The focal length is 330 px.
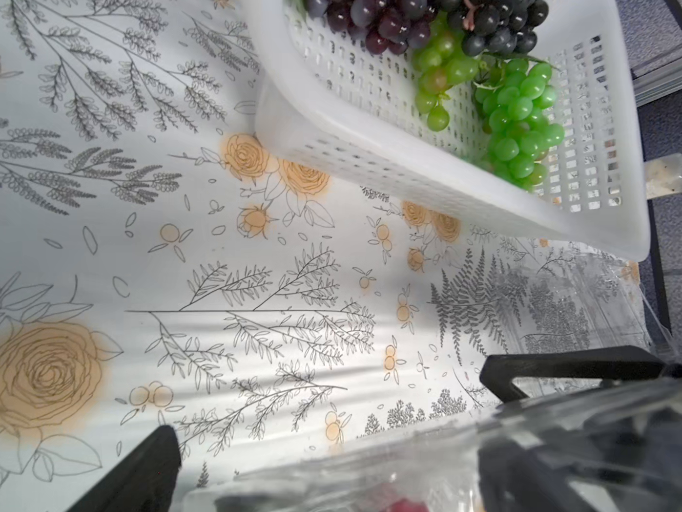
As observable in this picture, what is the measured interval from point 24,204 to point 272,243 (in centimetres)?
11.9

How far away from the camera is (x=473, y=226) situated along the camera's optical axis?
329 mm

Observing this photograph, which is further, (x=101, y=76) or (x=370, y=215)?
(x=370, y=215)

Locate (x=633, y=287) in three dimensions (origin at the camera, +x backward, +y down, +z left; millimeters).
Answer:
(-553, 46, -465)

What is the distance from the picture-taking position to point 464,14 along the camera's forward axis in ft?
0.838

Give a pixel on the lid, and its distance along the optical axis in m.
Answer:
[356,466], 0.219 m

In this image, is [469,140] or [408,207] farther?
[469,140]

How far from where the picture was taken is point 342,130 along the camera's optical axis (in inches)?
4.42

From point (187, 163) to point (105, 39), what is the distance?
70 millimetres

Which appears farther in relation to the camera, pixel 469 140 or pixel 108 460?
pixel 469 140

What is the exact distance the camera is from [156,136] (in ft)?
0.570

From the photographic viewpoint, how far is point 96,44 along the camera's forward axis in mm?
162

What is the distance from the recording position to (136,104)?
0.170 meters

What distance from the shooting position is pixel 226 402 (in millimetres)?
178

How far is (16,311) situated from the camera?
0.133 metres

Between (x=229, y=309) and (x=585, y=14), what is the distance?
416 millimetres

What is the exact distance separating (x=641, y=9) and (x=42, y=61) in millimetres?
749

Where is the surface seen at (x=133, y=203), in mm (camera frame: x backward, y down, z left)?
(-163, -25, 107)
